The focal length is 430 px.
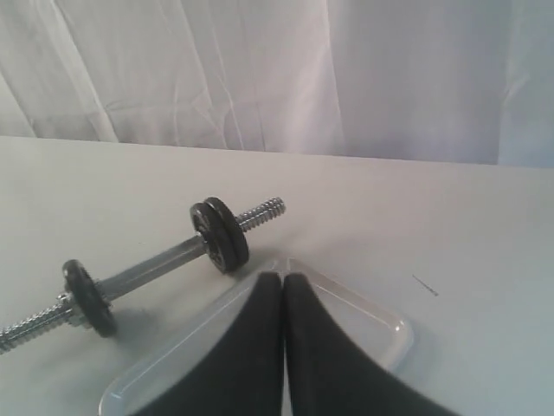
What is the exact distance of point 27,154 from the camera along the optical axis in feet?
2.953

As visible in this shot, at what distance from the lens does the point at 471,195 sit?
60.9cm

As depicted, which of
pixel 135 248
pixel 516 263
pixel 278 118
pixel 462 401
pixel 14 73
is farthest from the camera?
pixel 14 73

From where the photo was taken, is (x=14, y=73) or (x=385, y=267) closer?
(x=385, y=267)

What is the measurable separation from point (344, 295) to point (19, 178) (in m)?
0.671

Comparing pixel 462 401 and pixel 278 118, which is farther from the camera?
pixel 278 118

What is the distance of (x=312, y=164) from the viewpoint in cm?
73.5

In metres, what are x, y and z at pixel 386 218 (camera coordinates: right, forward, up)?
(0.151, 0.584, -0.039)

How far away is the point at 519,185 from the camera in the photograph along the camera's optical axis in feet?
2.022

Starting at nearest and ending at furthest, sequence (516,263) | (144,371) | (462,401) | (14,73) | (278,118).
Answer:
(462,401) < (144,371) < (516,263) < (278,118) < (14,73)

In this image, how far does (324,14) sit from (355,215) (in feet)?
0.965

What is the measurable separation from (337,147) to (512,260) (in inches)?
13.45

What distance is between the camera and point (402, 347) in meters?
0.412

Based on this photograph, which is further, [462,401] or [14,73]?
[14,73]

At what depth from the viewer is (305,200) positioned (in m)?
0.643

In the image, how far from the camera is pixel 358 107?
2.272 ft

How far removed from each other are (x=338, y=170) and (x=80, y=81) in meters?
0.558

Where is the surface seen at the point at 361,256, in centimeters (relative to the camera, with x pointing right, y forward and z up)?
(10.5, 52.7, -8.2)

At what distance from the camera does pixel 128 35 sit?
76.6 cm

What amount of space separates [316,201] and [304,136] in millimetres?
168

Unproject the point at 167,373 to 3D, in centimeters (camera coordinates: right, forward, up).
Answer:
(-10.5, 41.6, -17.7)

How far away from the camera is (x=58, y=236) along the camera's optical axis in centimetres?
63.4
